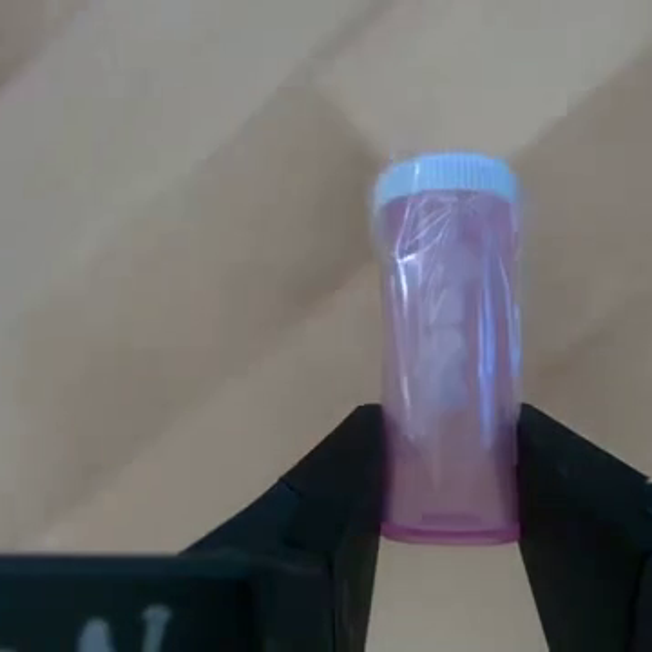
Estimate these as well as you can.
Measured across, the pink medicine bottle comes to 0.9 in.
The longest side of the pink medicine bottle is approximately 2.4 in.
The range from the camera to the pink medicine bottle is 3.7 in.
